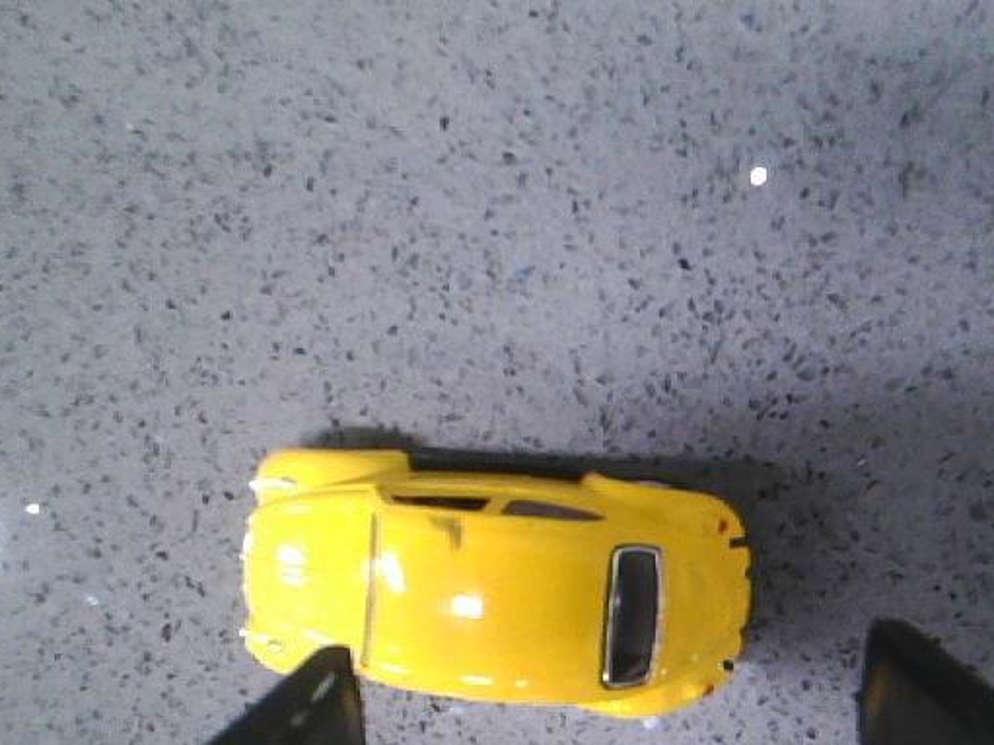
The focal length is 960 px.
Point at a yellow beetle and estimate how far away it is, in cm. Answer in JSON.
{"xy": [594, 592], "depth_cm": 17.3}
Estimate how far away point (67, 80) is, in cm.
22.4
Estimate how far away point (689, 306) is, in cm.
20.2
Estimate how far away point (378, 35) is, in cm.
21.1
